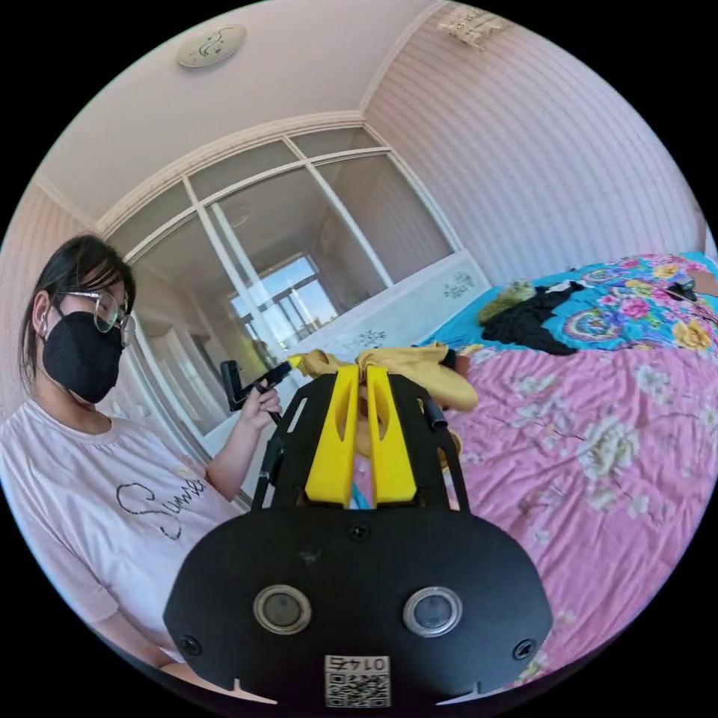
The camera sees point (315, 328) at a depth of 4.8 feet.
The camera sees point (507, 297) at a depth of 3.6 feet.
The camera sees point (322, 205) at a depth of 4.4 feet.
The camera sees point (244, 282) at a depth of 4.0 feet.
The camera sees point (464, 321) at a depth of 4.6 feet.
